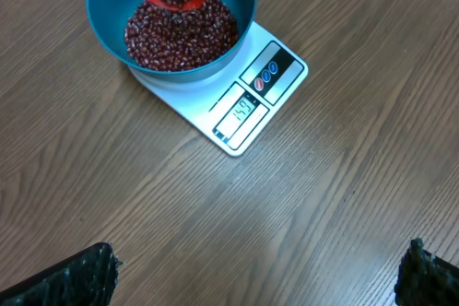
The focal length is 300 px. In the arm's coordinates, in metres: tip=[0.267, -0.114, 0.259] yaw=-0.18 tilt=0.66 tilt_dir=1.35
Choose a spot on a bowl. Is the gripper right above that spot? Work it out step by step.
Bowl: at (111, 2)
Going straight down, the gripper lands at: (252, 228)
Gap right in the picture ≈ -0.155 m
Gap up in the picture ≈ 0.237 m
Picture right, in the arm's axes = (cos(yaw), sin(yaw)) = (cos(-0.18), sin(-0.18)) = (0.984, -0.179)
Picture up, in the arm's axes = (-sin(yaw), cos(yaw)) = (0.179, 0.984)
Move = gap right × picture right + gap up × picture up = -0.155 × (0.984, -0.179) + 0.237 × (0.179, 0.984) = (-0.110, 0.261) m
Goal = tip + move = (0.267, -0.114) + (-0.110, 0.261) = (0.157, 0.147) m
Distance to move = √((-0.110)² + 0.261²) = 0.283 m
Lined up (within 0.02 m)? 0.283 ≥ 0.02, so no
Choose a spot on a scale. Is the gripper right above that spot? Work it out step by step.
Scale: at (229, 103)
Going straight down, the gripper lands at: (252, 228)
Gap right in the picture ≈ -0.031 m
Gap up in the picture ≈ 0.147 m
Picture right, in the arm's axes = (cos(yaw), sin(yaw)) = (cos(-0.18), sin(-0.18)) = (0.984, -0.179)
Picture up, in the arm's axes = (-sin(yaw), cos(yaw)) = (0.179, 0.984)
Move = gap right × picture right + gap up × picture up = -0.031 × (0.984, -0.179) + 0.147 × (0.179, 0.984) = (-0.004, 0.150) m
Goal = tip + move = (0.267, -0.114) + (-0.004, 0.150) = (0.263, 0.036) m
Distance to move = √((-0.004)² + 0.150²) = 0.150 m
Lined up (within 0.02 m)? 0.150 ≥ 0.02, so no
